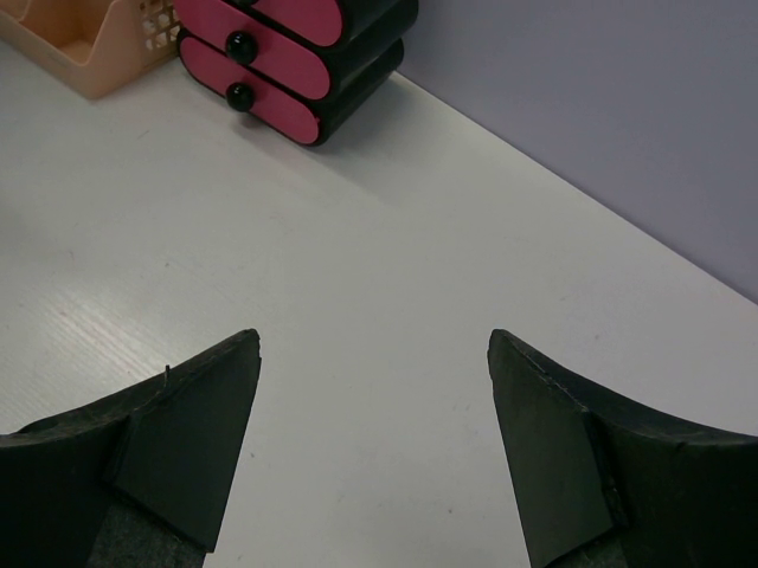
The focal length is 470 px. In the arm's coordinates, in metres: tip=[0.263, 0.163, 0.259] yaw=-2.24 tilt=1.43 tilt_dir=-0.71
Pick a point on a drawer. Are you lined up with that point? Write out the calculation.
Drawer: at (303, 121)
Spot straight below the gripper: (301, 469)
Error right in the picture ≈ -0.035 m
Error up in the picture ≈ 0.334 m
Picture right, in the arm's axes = (cos(yaw), sin(yaw)) = (cos(-2.24), sin(-2.24)) = (-0.620, -0.784)
Picture up, in the arm's axes = (-sin(yaw), cos(yaw)) = (0.784, -0.620)
Move = error right × picture right + error up × picture up = -0.035 × (-0.620, -0.784) + 0.334 × (0.784, -0.620) = (0.284, -0.180) m
Goal = tip + move = (0.263, 0.163) + (0.284, -0.180) = (0.547, -0.017) m
Distance to move = √(0.284² + (-0.180)²) = 0.336 m
Lined up (within 0.02 m)? 0.336 ≥ 0.02, so no
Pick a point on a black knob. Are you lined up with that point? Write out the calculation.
Black knob: at (241, 44)
Spot straight below the gripper: (301, 469)
Error right in the picture ≈ -0.101 m
Error up in the picture ≈ 0.352 m
Picture right, in the arm's axes = (cos(yaw), sin(yaw)) = (cos(-2.24), sin(-2.24)) = (-0.620, -0.784)
Picture up, in the arm's axes = (-sin(yaw), cos(yaw)) = (0.784, -0.620)
Move = error right × picture right + error up × picture up = -0.101 × (-0.620, -0.784) + 0.352 × (0.784, -0.620) = (0.339, -0.139) m
Goal = tip + move = (0.263, 0.163) + (0.339, -0.139) = (0.602, 0.024) m
Distance to move = √(0.339² + (-0.139)²) = 0.366 m
Lined up (within 0.02 m)? 0.366 ≥ 0.02, so no
